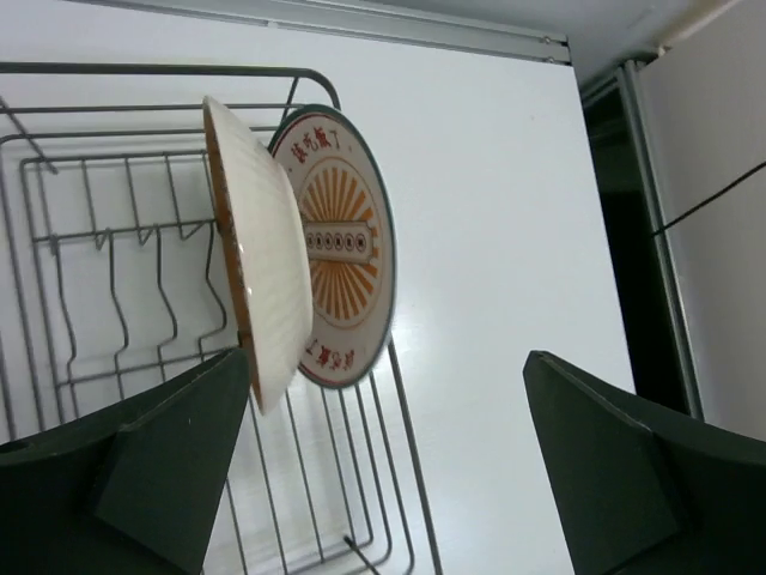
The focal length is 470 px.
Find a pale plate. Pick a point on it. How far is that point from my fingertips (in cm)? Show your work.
Where the fingertips would meet: at (382, 362), depth ≈ 14.9 cm
Pale plate: at (256, 209), depth ≈ 22.5 cm
Ahead = object depth - fingertip depth = 22.5 - 14.9 = 7.6 cm
Right of the fingertips ≈ -6.2 cm
Down from the fingertips ≈ -6.2 cm
Straight-line distance = sqrt(ahead^2 + right^2 + down^2) = sqrt(7.6^2 + (-6.2)^2 + (-6.2)^2) = 11.6 cm
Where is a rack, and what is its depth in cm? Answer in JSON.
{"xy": [115, 298], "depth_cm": 37.4}
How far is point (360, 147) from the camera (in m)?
0.28
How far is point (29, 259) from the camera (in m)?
0.36
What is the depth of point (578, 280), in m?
0.57
